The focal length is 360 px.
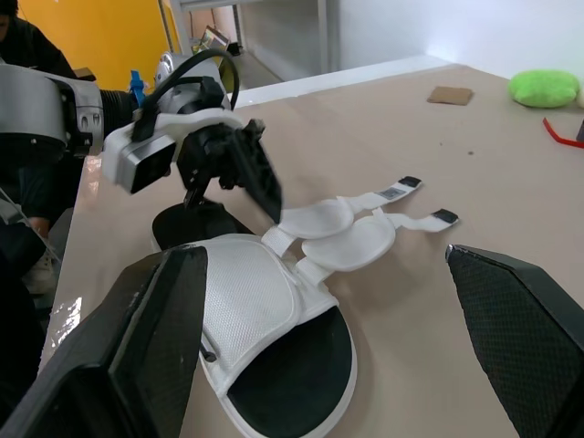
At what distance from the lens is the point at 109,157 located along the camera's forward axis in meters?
0.242

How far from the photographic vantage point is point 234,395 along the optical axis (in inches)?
8.12

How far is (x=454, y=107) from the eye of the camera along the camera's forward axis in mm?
596

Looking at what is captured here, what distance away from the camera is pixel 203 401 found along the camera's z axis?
217mm

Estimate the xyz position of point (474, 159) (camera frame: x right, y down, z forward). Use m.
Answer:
(0.229, -0.076, 0.451)

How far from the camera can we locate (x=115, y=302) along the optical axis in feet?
0.212

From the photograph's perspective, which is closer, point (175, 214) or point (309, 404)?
point (309, 404)

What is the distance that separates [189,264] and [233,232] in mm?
241

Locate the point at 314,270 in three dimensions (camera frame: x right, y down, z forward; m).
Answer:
(0.014, 0.039, 0.266)

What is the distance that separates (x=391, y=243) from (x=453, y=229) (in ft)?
0.331

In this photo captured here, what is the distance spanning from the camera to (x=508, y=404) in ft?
0.246

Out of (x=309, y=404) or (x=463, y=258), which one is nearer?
(x=463, y=258)

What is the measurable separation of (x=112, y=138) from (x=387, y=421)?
0.249 metres

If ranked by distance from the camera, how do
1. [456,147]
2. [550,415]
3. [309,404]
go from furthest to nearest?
[456,147], [309,404], [550,415]

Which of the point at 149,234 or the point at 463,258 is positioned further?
the point at 149,234

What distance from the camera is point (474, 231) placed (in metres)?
0.341

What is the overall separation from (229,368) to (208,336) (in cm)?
2.5

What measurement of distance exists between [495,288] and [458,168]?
1.308ft

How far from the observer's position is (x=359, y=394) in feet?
0.714

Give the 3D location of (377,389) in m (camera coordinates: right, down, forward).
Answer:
(0.051, 0.106, 0.220)

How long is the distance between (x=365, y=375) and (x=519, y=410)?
0.169 meters

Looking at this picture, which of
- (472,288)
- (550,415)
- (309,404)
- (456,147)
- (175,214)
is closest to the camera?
(550,415)

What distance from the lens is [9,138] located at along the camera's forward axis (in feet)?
0.821
